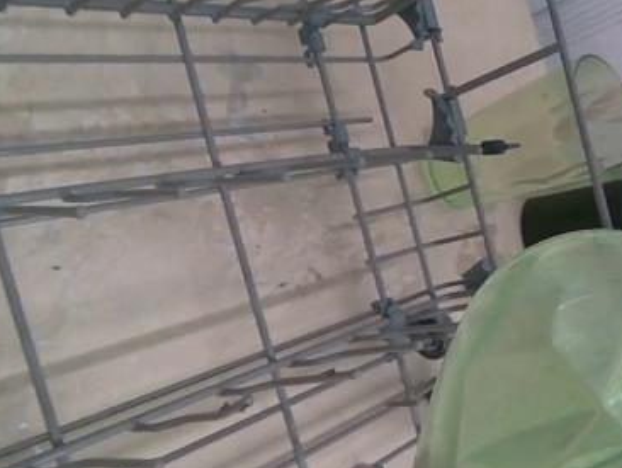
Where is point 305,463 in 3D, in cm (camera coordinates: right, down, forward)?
(-0.3, 12.1, 34.7)

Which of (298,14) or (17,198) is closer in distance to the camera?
(17,198)

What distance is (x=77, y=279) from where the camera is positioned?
0.329 m

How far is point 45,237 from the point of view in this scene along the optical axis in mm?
325

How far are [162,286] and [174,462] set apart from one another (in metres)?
0.089

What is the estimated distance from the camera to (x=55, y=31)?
34.9 cm

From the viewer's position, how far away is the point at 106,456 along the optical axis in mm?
319

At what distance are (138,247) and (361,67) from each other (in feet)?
0.728

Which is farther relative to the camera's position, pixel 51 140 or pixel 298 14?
pixel 298 14

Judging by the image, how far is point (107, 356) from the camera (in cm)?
33.0

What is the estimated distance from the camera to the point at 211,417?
1.153 feet

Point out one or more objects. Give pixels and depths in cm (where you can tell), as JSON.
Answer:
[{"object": "yellow-green cup", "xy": [539, 143], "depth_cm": 41.1}, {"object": "black cup", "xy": [590, 211]}]

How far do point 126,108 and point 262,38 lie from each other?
0.365 feet

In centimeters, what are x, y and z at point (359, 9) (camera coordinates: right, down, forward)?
(3.2, -14.5, 43.4)

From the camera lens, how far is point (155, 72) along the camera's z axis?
0.379 metres

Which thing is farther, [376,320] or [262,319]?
[376,320]

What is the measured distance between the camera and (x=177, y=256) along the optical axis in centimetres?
36.4
